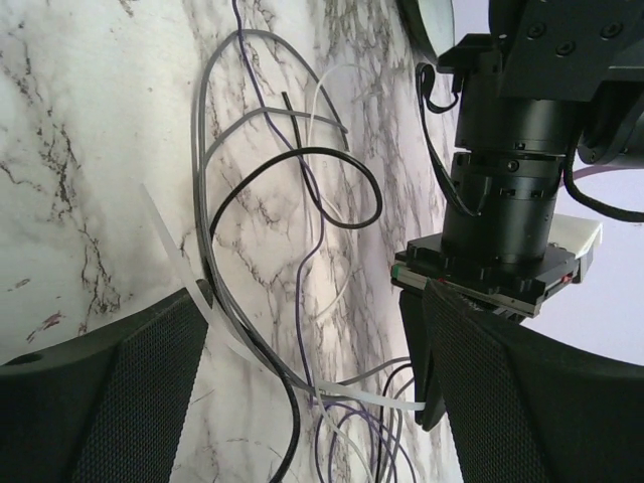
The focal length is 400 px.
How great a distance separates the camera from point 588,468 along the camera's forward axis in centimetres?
6.3

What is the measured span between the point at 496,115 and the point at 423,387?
0.15 meters

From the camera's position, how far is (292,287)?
0.23 meters

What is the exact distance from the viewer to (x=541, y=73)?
0.16 m

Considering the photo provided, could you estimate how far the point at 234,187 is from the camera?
0.658ft

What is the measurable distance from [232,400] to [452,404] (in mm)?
108

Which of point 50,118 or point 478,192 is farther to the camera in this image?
point 478,192

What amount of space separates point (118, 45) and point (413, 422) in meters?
0.37

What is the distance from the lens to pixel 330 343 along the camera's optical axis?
26.4 cm

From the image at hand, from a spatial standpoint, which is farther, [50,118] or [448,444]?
[448,444]

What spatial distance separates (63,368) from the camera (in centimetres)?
6.8

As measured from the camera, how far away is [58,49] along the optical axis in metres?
0.13

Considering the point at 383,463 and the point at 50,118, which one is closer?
the point at 50,118

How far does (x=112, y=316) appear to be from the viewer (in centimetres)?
14.1

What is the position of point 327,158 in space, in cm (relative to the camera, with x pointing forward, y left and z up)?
(28.3, -0.2, 6.1)

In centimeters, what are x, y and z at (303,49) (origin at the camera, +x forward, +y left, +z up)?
(27.0, 1.4, 13.3)

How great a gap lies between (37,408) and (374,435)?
0.947 feet
